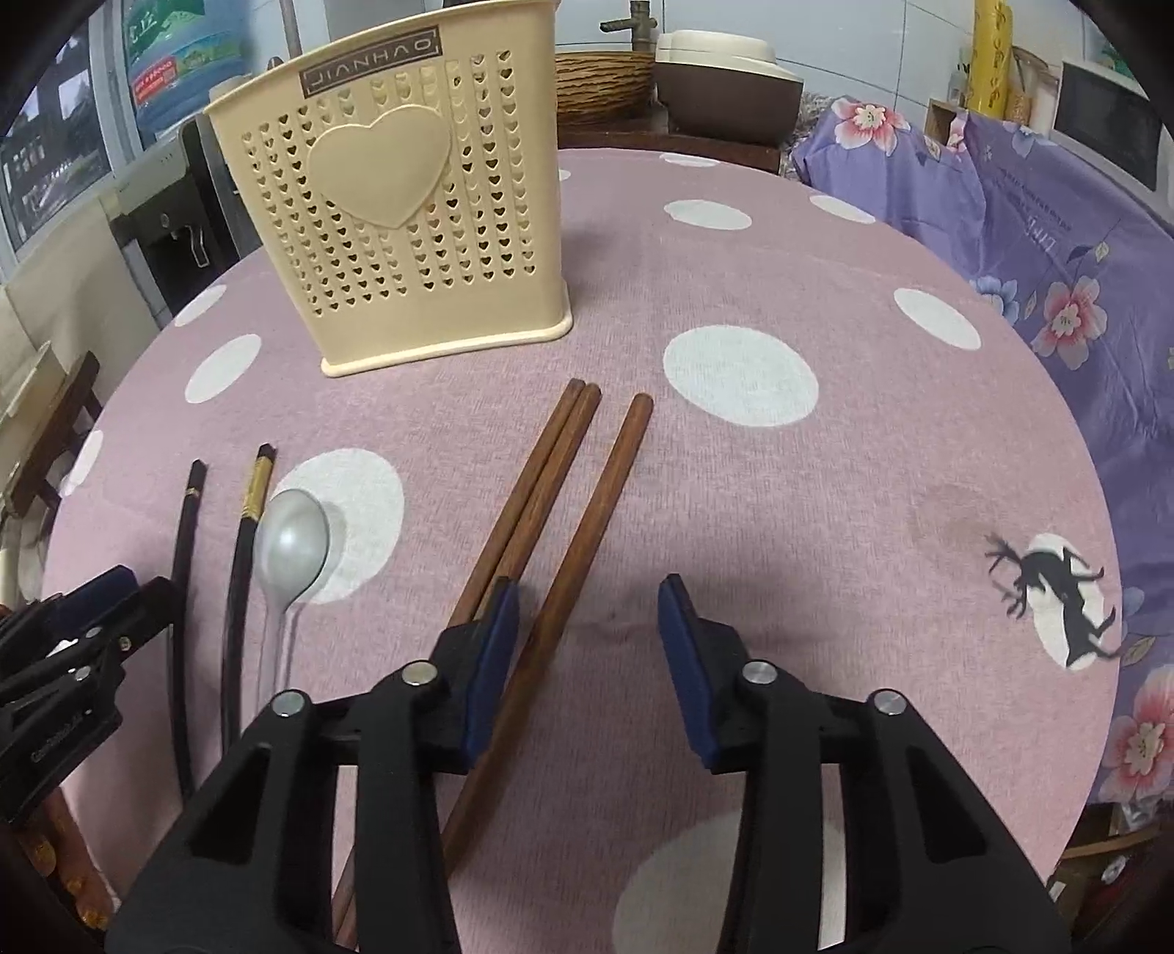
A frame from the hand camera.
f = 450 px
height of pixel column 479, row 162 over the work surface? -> Its height is 9.0 centimeters.
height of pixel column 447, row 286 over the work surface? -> It's 3.6 centimeters up.
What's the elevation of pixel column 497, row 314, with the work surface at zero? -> Its height is 1.7 centimeters.
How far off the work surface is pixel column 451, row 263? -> Its height is 4.7 centimeters.
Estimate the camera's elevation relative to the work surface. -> The camera is at 12.6 centimeters.
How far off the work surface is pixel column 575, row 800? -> Its height is 0.0 centimeters.
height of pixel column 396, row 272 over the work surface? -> It's 4.8 centimeters up.
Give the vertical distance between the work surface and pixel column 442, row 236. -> It's 6.0 centimeters up.
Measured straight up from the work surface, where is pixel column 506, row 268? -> It's 4.0 centimeters up.
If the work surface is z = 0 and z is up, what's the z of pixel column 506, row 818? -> Its height is 0.0 centimeters.
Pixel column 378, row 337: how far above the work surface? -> It's 1.6 centimeters up.
